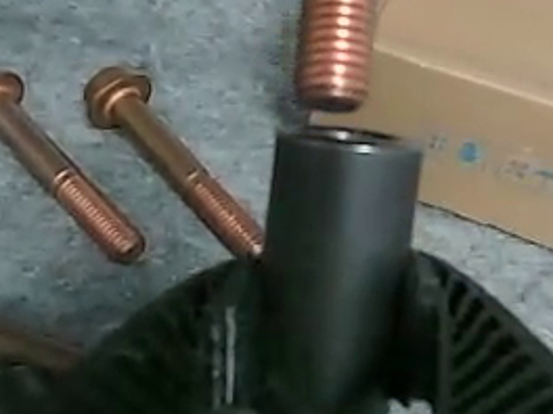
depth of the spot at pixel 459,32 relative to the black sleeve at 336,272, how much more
0.212m.

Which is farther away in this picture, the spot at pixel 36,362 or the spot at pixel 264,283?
The spot at pixel 36,362.

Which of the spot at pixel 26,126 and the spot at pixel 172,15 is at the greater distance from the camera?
The spot at pixel 172,15.

